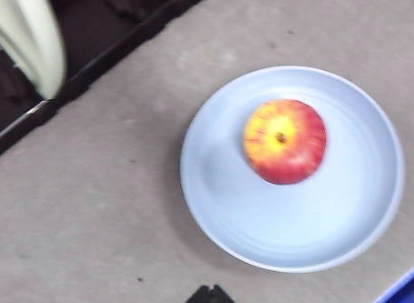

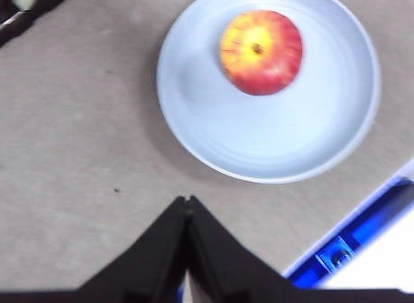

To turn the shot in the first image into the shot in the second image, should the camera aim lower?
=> yes
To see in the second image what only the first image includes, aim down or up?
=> up
